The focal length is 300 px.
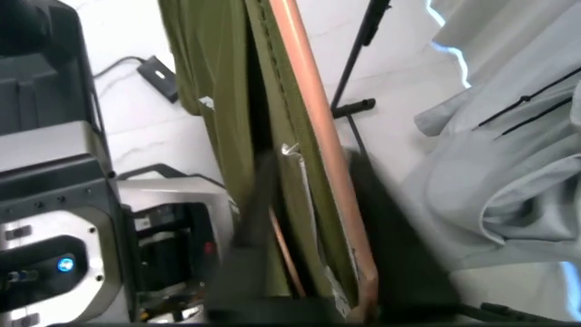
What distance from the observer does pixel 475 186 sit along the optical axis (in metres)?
0.437

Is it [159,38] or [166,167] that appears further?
[159,38]

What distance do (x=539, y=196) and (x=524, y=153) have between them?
0.102 meters

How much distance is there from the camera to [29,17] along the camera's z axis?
15.42 inches

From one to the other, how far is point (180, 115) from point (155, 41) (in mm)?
404

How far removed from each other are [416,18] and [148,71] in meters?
1.292

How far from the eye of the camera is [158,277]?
864mm

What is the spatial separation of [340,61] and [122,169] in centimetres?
104.2

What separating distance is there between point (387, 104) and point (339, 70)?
26.4 centimetres

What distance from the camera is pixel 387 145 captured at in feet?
4.073

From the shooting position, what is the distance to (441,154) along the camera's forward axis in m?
0.588

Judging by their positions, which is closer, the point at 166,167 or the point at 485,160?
the point at 485,160

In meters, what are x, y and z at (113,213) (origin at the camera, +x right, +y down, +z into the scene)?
(-0.242, 0.069, 0.404)

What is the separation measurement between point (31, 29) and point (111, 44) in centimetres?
107.5

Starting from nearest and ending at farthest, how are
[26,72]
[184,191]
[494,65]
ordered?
[26,72]
[184,191]
[494,65]

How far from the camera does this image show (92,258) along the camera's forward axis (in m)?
0.364

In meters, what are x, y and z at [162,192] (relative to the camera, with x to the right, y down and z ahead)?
(-0.376, 0.084, 0.879)

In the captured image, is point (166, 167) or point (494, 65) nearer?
point (166, 167)

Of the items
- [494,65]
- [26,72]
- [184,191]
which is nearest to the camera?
[26,72]

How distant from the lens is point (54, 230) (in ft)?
1.207

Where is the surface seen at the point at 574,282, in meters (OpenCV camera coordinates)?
(1.075, 0.446, 1.087)

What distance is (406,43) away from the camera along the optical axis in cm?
140.0

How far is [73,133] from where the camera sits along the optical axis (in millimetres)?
394
